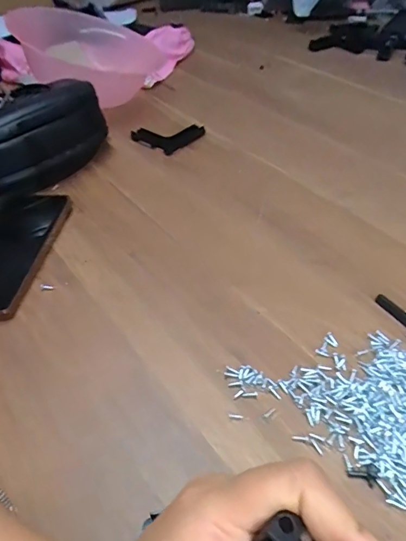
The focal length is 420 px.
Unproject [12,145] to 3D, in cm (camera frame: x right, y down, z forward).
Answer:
(-19.7, -12.9, 43.5)

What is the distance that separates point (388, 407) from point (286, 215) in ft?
0.71

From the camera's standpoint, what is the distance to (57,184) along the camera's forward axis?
0.49 m

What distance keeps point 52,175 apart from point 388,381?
1.338ft

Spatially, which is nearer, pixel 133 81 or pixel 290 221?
pixel 290 221

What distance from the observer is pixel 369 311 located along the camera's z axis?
1.128 feet

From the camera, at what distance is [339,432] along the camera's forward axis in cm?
27.6

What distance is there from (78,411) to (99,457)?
0.121 feet

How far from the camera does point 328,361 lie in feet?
1.04

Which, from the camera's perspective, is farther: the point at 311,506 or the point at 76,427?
the point at 76,427

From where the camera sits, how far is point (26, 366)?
0.32 meters

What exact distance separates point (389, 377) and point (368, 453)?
0.197 feet

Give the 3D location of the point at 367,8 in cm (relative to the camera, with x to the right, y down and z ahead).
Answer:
(35.1, -56.0, 90.1)

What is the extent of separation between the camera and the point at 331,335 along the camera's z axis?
328 millimetres

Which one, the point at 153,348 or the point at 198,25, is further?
the point at 198,25

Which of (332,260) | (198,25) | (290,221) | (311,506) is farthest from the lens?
(198,25)

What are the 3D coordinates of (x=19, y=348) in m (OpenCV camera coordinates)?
(-0.146, 0.062, 0.337)

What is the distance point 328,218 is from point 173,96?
15.71 inches

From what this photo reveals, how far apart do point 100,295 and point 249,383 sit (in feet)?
0.51

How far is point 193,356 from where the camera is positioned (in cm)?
32.1

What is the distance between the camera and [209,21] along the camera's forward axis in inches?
34.91

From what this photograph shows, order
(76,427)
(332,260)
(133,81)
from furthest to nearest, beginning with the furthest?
(133,81) > (332,260) > (76,427)

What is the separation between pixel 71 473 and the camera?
266mm
